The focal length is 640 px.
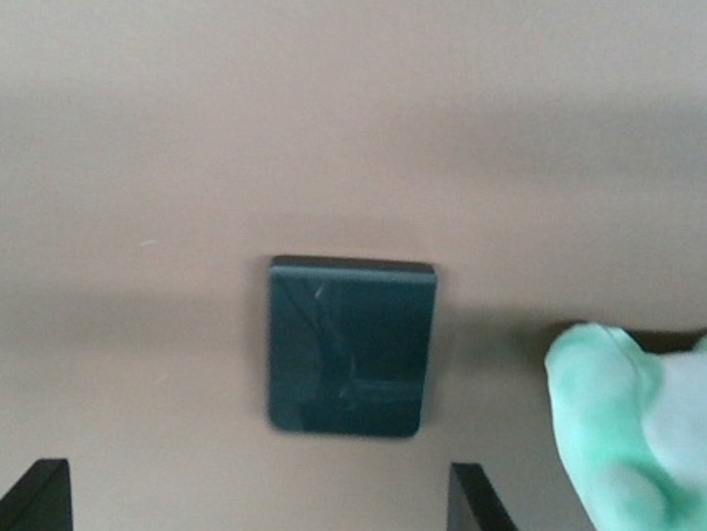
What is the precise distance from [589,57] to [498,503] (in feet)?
0.635

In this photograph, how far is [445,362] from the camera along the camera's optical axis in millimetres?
309

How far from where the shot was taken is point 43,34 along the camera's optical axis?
25.1 cm

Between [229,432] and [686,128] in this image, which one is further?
[229,432]

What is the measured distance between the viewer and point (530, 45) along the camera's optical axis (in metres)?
0.257

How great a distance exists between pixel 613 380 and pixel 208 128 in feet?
0.637

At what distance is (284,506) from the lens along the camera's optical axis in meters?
0.338

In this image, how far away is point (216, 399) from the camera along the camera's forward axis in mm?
315

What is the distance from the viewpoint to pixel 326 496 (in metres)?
0.336

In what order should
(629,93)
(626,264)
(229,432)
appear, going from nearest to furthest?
1. (629,93)
2. (626,264)
3. (229,432)

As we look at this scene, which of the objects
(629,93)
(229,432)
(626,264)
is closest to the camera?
(629,93)

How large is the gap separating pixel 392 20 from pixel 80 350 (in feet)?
0.686

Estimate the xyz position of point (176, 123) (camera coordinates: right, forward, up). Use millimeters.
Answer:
(-75, 265, 60)

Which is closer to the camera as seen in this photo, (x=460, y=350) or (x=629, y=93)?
(x=629, y=93)

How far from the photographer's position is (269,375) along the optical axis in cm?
29.9

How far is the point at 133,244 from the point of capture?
0.934 feet

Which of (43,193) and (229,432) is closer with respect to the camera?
(43,193)

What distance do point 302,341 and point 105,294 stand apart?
9.5 cm

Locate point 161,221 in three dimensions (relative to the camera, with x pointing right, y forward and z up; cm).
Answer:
(-8.6, 28.1, 2.0)

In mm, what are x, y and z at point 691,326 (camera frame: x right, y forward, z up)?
(153, 302, -27)

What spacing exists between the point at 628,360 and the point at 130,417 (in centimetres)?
23.2

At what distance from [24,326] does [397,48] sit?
215 mm

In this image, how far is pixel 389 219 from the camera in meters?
0.283
